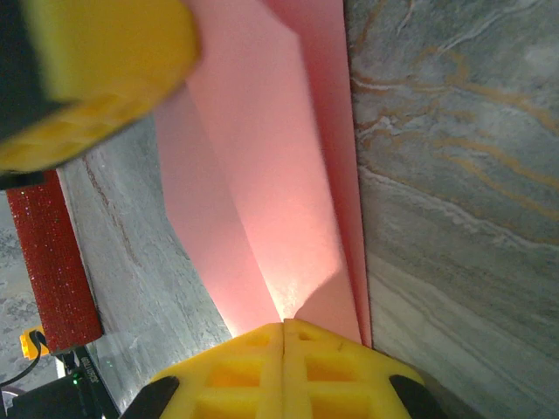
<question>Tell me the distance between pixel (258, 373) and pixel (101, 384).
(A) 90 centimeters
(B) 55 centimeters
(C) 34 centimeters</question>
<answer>(C)</answer>
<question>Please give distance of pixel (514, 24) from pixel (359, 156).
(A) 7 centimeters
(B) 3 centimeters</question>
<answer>(B)</answer>
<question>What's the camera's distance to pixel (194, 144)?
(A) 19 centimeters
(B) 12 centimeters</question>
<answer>(B)</answer>
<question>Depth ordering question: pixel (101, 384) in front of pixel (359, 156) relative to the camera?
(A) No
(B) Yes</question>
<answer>(A)</answer>
